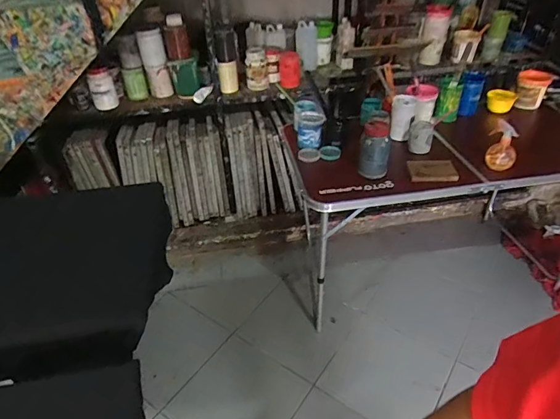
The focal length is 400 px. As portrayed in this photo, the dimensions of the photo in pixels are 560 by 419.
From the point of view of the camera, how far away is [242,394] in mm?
1471

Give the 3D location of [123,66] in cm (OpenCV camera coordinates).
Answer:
(-63.8, -58.1, 164.5)

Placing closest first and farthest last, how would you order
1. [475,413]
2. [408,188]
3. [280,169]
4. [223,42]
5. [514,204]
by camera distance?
[475,413] < [408,188] < [223,42] < [280,169] < [514,204]

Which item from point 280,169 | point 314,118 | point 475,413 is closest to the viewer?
point 475,413

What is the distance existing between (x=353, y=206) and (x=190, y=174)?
89.8 cm

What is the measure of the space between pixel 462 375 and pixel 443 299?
38.6 centimetres

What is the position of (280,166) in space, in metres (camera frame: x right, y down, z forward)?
(0.001, -0.205, 1.903)

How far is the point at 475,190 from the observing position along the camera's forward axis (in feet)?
4.299

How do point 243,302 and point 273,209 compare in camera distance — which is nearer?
point 243,302

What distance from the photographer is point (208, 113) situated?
1755 mm

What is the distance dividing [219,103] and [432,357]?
4.565ft

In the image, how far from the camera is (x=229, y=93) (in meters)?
1.755

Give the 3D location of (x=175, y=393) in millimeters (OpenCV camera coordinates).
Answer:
(-372, 655, 1440)

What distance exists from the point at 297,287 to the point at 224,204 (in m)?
0.549

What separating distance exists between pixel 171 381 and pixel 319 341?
2.004 feet

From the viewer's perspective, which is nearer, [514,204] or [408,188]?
[408,188]

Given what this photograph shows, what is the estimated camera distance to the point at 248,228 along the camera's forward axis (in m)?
2.096

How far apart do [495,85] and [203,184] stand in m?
1.357

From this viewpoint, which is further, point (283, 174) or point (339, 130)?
point (283, 174)

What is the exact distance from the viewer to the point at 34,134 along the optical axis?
1507 millimetres

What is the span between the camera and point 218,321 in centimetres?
172.0

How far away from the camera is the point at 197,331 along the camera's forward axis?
5.429ft

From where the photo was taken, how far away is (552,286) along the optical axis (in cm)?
174.8
